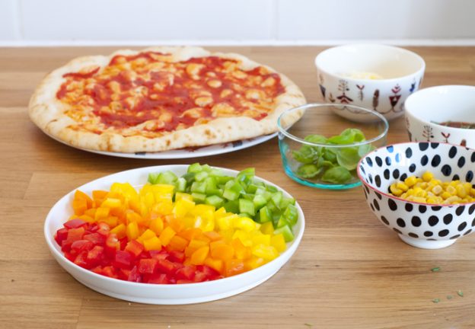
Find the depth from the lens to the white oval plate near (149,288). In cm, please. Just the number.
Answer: 85.5
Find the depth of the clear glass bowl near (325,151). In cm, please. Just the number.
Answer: 103.1
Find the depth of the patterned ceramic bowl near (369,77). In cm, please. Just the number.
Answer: 115.9
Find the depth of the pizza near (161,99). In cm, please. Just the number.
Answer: 118.0
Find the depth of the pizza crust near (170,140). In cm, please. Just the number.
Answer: 105.5
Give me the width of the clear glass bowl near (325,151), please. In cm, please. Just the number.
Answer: 10.8
